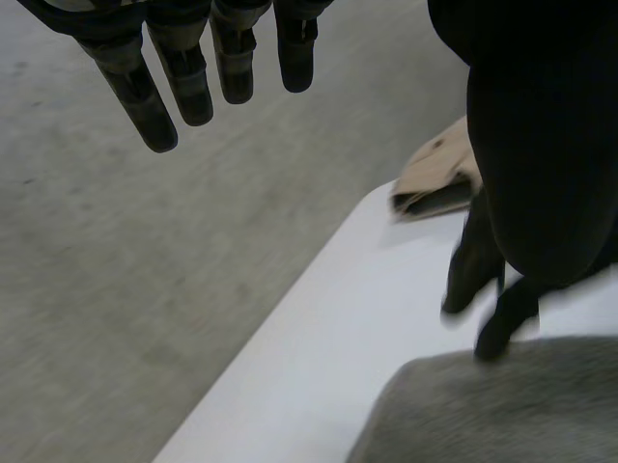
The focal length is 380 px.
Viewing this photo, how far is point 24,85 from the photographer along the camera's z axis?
1.871 ft

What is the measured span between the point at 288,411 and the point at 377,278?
8.81 inches

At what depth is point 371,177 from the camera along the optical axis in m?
1.009

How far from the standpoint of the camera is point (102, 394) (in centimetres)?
54.8

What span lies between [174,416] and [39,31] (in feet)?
2.137

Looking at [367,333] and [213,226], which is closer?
[367,333]

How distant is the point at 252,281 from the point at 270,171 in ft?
0.794

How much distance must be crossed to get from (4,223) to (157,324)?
0.257 metres

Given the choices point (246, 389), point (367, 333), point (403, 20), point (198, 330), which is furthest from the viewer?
point (403, 20)

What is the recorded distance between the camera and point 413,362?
1.207ft

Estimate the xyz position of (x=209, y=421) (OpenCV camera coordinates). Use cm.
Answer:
(-14.8, 27.3, 55.1)

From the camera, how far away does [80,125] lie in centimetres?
60.6

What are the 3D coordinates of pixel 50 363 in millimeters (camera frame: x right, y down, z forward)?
(-359, 178, 520)

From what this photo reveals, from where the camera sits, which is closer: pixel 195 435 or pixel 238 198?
pixel 195 435

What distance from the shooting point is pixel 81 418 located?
1.731 ft

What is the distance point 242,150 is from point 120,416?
51.7 cm

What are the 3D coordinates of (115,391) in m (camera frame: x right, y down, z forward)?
(-0.289, 0.233, 0.559)

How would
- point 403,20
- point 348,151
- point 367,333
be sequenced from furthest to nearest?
point 403,20
point 348,151
point 367,333

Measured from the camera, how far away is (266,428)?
441 mm

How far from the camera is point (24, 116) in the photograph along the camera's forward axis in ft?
1.844

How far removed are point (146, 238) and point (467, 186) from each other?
514 mm

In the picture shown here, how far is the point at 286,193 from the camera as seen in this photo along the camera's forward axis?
0.828 meters

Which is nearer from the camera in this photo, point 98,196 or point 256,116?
point 98,196
